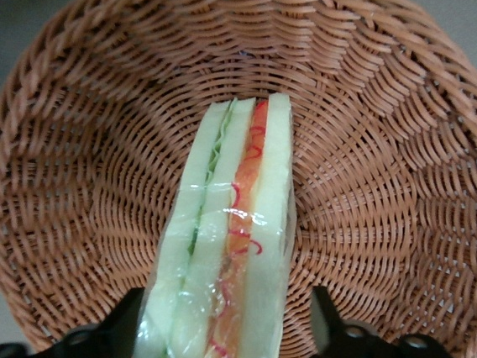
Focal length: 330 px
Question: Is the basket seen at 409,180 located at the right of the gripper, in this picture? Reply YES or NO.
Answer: YES.

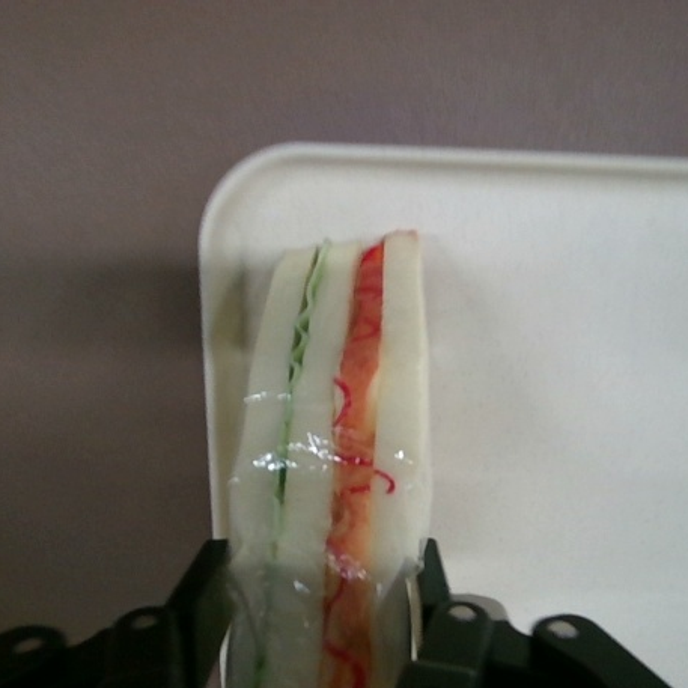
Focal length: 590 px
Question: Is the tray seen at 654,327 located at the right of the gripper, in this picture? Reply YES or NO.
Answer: YES.

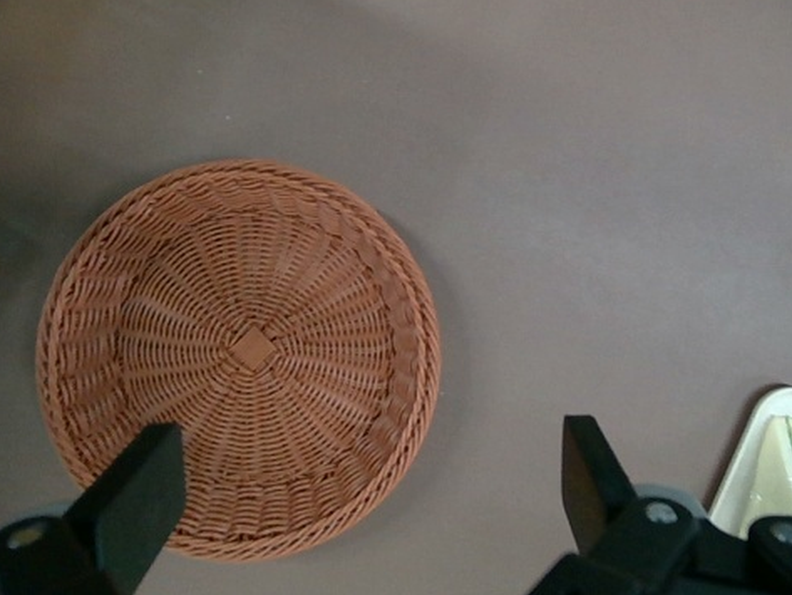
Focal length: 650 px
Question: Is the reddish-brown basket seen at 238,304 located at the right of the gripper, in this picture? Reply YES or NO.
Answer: NO.

